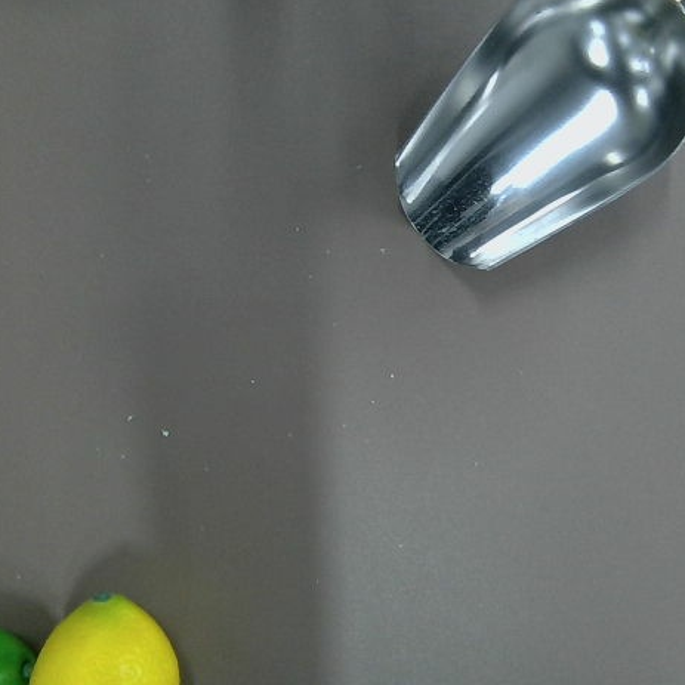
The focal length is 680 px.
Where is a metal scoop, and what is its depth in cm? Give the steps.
Pixel: (574, 99)
Opposite edges: (493, 28), (653, 171)
Apparent size = sqrt((653 - 493)**2 + (171 - 28)**2) = 215 px
Actual size ~ 9.6 cm
Distance from the camera = focal length * actual size / apparent size = 680 * 9.6 / 215 = 30.4 cm
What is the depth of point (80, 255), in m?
0.343
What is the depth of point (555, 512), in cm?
34.6
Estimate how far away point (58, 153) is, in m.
0.341
